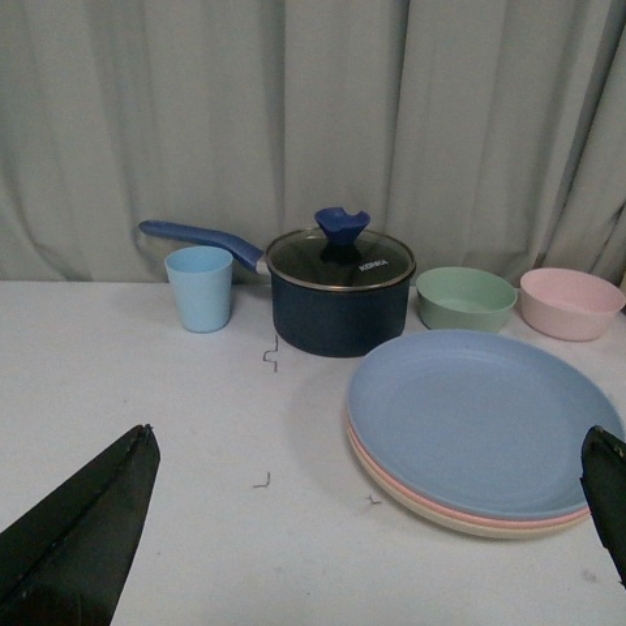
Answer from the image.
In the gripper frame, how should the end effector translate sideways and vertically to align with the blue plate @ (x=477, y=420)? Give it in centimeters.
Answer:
right: 14.2 centimeters, down: 24.4 centimeters
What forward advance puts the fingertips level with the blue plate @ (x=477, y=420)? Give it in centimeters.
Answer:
roughly 28.4 centimeters
